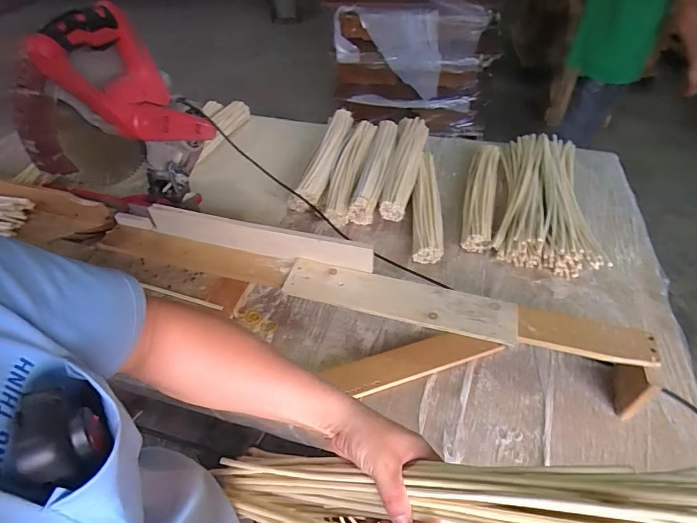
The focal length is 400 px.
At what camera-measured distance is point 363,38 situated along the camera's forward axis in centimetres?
210.7

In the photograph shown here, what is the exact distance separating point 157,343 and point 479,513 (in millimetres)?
334

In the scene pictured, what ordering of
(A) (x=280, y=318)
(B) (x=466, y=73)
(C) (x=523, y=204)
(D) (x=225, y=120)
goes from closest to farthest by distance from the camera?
(A) (x=280, y=318) → (C) (x=523, y=204) → (D) (x=225, y=120) → (B) (x=466, y=73)

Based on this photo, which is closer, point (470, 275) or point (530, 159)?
point (470, 275)

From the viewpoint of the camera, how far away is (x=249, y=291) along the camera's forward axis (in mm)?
835

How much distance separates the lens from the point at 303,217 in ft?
3.397

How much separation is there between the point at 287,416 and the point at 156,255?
46.5 centimetres

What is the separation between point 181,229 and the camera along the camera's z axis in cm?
75.3

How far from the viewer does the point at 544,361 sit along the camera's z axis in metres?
0.703

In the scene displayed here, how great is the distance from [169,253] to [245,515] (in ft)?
1.553

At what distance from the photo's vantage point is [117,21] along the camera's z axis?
589mm

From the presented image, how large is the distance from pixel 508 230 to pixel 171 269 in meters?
0.688

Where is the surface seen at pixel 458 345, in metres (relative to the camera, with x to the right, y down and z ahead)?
(0.194, 0.150, 0.717)

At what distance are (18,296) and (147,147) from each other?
0.649m

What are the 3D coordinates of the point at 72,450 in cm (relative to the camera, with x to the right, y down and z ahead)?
(-15.3, 10.5, 22.4)

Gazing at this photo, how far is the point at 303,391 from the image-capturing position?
0.421 meters

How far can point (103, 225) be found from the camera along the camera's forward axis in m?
0.803

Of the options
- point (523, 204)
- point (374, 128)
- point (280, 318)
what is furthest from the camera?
point (374, 128)

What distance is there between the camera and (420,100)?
91.38 inches

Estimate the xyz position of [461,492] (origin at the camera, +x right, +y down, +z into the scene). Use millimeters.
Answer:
(103, 211, 369)

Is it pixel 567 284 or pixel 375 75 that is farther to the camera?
pixel 375 75

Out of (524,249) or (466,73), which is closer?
(524,249)

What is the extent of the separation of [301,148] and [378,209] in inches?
20.72
